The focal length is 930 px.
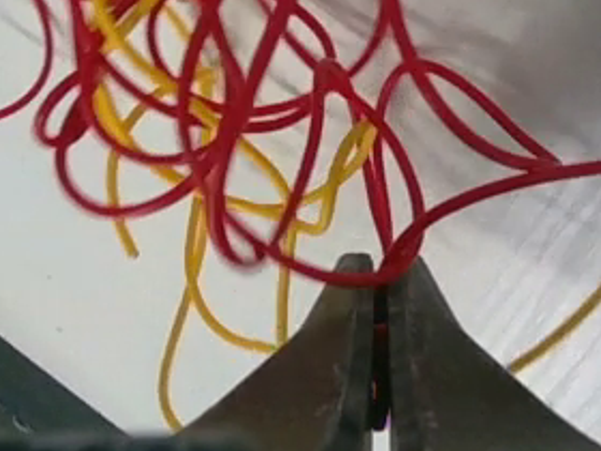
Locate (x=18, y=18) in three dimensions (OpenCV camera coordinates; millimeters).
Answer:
(-64, -48, 218)

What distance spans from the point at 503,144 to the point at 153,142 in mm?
90

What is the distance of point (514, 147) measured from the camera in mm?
153

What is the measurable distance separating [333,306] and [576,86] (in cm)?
5.4

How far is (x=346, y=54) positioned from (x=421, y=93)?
1.5 cm

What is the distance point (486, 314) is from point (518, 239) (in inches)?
0.97

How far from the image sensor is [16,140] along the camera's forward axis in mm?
256

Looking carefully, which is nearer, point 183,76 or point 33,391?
point 183,76

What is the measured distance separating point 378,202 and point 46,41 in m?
0.090

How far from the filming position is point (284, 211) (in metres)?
0.191

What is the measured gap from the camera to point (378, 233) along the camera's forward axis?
187 mm

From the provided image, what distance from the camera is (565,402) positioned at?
18.9cm

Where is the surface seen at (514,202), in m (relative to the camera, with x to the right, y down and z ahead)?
(0.038, -0.004, 0.161)

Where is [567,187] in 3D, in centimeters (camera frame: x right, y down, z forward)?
(4.5, -0.6, 15.2)

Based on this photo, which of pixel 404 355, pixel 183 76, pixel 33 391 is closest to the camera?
pixel 404 355

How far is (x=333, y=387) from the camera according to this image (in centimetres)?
9.0

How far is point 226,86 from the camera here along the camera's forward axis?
6.59 inches

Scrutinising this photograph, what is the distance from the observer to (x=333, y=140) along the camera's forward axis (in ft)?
0.581

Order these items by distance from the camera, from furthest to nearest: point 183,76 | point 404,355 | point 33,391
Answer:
point 33,391
point 183,76
point 404,355

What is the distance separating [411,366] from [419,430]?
1.7 centimetres

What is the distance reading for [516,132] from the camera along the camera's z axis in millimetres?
151
